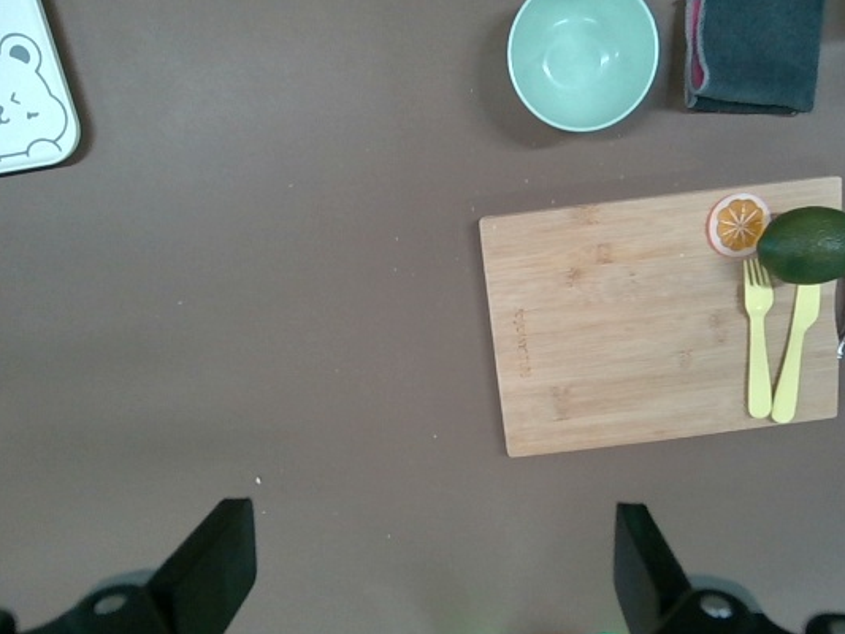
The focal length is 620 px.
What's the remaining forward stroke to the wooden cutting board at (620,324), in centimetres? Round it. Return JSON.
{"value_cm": 42}
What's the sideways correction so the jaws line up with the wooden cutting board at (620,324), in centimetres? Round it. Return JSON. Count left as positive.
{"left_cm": -15}
